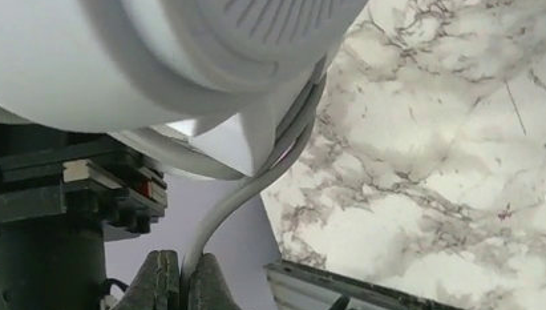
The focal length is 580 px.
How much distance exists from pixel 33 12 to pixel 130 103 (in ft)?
0.064

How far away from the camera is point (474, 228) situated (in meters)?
0.380

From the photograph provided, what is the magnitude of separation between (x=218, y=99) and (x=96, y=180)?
115 millimetres

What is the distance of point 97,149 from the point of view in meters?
0.203

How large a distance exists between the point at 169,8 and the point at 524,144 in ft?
0.981

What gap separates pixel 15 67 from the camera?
0.223ft

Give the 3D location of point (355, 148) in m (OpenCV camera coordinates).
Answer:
(0.063, -0.005, 0.469)

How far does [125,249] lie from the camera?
0.674 meters

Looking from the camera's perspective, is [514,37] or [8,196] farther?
[514,37]

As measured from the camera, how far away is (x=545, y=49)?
0.294 meters

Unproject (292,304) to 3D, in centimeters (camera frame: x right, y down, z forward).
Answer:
(2.3, 18.2, 70.3)

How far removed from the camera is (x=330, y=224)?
0.553m

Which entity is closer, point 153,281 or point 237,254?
point 153,281

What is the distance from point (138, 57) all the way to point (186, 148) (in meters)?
0.071

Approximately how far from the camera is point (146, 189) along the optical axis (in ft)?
0.741

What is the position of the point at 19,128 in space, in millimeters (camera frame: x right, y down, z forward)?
(-100, -11, 218)

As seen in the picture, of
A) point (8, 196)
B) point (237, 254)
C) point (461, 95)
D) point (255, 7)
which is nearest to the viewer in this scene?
point (255, 7)

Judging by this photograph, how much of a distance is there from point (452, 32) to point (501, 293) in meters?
0.166

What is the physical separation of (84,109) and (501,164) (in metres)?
0.306

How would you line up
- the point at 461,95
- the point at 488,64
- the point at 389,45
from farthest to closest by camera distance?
the point at 389,45 > the point at 461,95 > the point at 488,64

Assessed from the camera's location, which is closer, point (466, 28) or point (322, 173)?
point (466, 28)

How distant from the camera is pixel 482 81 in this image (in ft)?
1.095

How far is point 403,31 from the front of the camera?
37.7 centimetres
